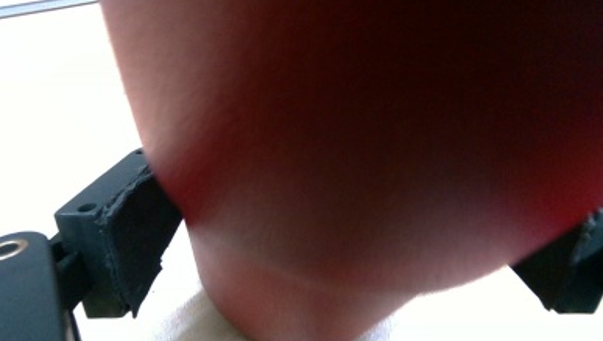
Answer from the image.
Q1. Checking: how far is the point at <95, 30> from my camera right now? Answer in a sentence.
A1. The z-distance from the camera to the point at <95, 30> is 19.1 cm.

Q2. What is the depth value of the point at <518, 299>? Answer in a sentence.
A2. From the lens, the point at <518, 299> is about 13.0 cm away.

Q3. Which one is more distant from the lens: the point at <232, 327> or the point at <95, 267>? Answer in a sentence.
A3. Of the two, the point at <232, 327> and the point at <95, 267>, the farther is the point at <232, 327>.

